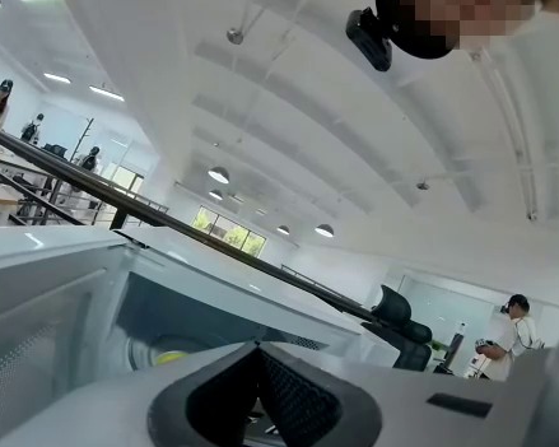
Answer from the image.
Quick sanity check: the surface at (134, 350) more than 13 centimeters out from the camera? yes
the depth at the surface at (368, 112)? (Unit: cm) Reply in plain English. From the lens, the surface at (368, 112) is about 295.3 centimeters away.
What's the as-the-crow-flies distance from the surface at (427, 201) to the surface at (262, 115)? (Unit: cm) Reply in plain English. In the real scene, the surface at (427, 201) and the surface at (262, 115) are separated by 410.5 centimeters, point to point.
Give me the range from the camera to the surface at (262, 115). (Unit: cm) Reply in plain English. In camera coordinates, the surface at (262, 115) has a depth of 388.7 centimeters.
